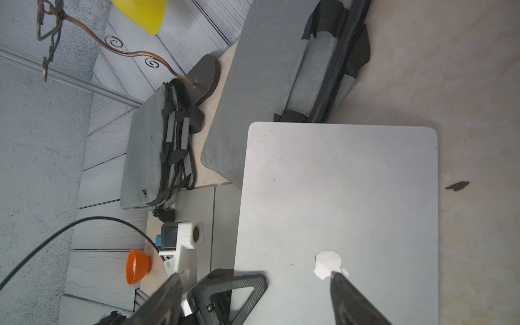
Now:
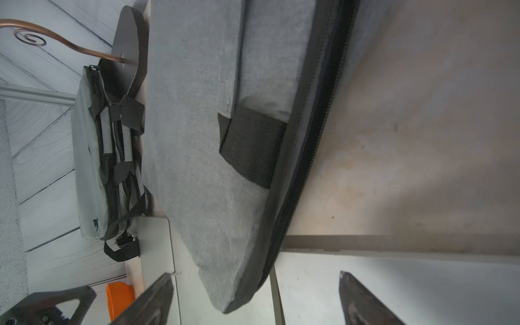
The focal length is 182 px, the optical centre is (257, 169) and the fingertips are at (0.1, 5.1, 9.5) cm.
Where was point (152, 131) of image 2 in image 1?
[219, 127]
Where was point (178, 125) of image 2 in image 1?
[244, 122]
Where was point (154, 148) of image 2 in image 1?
[219, 137]
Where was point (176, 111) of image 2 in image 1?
[244, 115]
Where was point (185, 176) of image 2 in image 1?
[244, 150]
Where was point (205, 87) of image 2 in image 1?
[267, 103]
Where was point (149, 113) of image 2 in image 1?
[218, 117]
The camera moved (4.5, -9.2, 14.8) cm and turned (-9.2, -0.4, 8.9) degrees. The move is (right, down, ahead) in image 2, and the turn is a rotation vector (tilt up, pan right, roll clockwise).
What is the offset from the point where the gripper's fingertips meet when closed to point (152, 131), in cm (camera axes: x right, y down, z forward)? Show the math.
Match in image 1: (219, 127)
Lens distortion: small
Corrected for the turn = (219, 127) rotated by (9.2, 0.4, -8.9) degrees = (210, 102)
Parallax in x = 210 − 152 = 58 px
Pixels from centre = 210 − 257 = -47 px
Depth = (focal length × move right − pixels from centre × move ahead) / parallax = (182 × 4.5 − (-47) × 14.8) / 58 = (819 − (-695.6)) / 58 = 1514.6 / 58 = 26.1 cm
Right of the camera ≈ -15.0 cm
Down from the camera ≈ -5.1 cm
From the fingertips = (right, down, depth) − fingertips = (-15.0, -5.1, 26.1) − (0.1, 5.1, 9.5) = (-15.1, -10.2, 16.6) cm
Between the fingers? no
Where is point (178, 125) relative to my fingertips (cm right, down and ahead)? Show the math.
Match in image 1: (244, 122)
Lens distortion: small
Corrected for the turn = (244, 122) rotated by (9.2, 0.4, -8.9) degrees = (235, 92)
Parallax in x = 235 − 178 = 57 px
Pixels from centre = 235 − 257 = -22 px
Depth = (focal length × move right − pixels from centre × move ahead) / parallax = (182 × 4.5 − (-22) × 14.8) / 57 = (819 − (-325.6)) / 57 = 1144.6 / 57 = 20.1 cm
Right of the camera ≈ -8.6 cm
Down from the camera ≈ -4.5 cm
From the fingertips = (right, down, depth) − fingertips = (-8.6, -4.5, 20.1) − (0.1, 5.1, 9.5) = (-8.7, -9.6, 10.6) cm
Between the fingers? no
